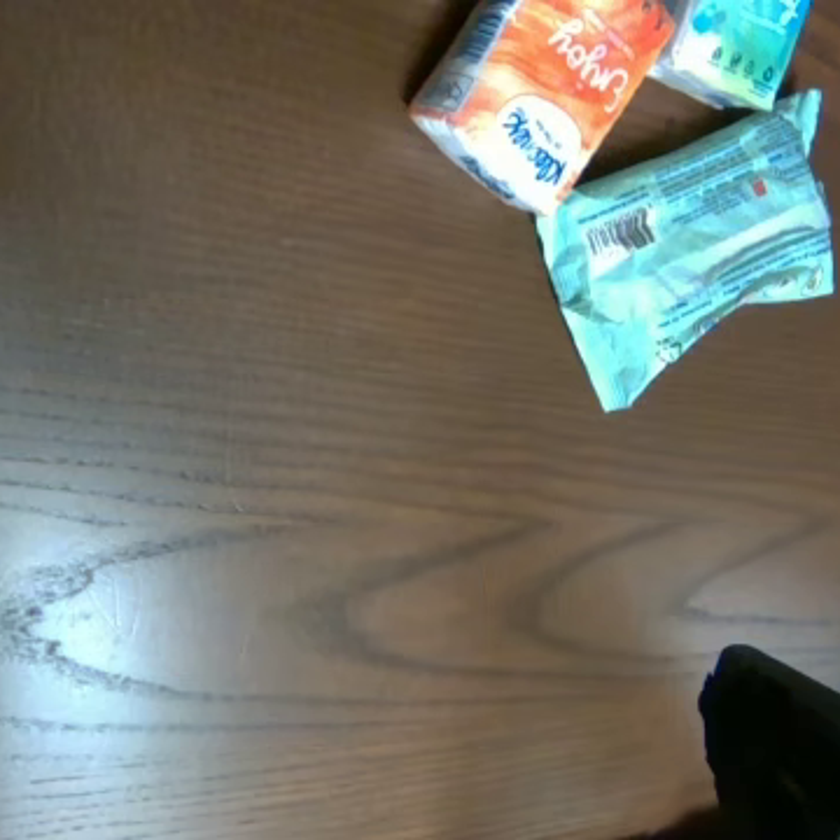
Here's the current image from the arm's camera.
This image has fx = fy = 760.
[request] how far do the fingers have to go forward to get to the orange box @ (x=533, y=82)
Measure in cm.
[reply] 16.8 centimetres.
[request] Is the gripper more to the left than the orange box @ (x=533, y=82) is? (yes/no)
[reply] Yes.
